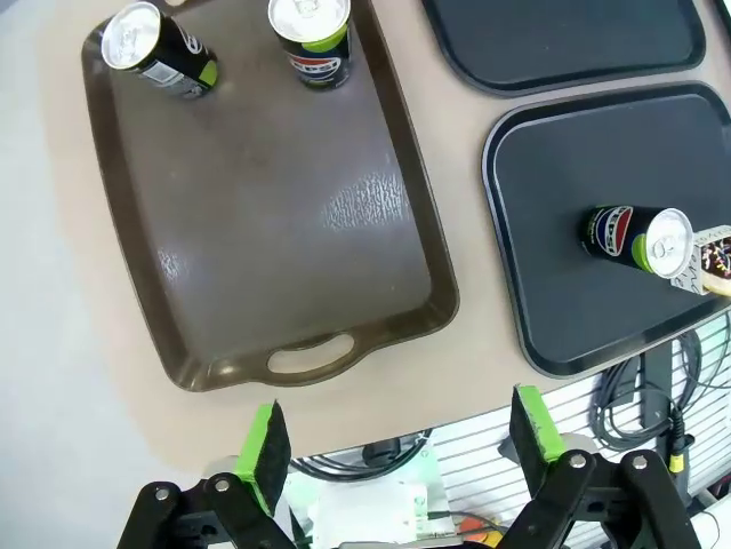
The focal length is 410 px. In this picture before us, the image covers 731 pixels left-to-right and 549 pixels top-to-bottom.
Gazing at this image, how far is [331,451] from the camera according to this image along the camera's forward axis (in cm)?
41.4

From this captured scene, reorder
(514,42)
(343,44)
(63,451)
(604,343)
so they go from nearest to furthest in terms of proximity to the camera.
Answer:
(343,44), (514,42), (604,343), (63,451)

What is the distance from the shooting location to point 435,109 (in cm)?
34.3

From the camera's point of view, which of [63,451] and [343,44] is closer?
[343,44]

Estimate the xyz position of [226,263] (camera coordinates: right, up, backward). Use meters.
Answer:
(-0.129, 0.015, -0.372)

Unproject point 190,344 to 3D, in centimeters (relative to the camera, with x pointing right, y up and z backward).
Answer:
(-17.7, -6.5, -39.1)

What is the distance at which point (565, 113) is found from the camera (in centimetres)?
33.7

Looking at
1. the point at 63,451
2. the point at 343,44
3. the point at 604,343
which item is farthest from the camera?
the point at 63,451

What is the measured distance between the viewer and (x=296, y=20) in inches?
8.60

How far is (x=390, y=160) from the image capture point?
0.35m

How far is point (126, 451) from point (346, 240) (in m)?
0.39

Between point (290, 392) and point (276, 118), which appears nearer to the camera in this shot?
point (276, 118)

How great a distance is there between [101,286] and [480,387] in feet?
1.35

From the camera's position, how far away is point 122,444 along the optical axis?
16.89 inches

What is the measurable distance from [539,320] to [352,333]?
181mm

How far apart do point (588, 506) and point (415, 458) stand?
52.1 centimetres

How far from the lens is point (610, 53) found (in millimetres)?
321

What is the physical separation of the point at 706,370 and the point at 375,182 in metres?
0.69

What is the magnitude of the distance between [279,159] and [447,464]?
49.0cm

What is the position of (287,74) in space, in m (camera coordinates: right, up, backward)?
(-0.069, 0.183, -0.336)

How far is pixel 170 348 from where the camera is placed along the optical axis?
0.38 m

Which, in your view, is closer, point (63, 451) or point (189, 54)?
point (189, 54)

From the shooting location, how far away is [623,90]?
1.082ft
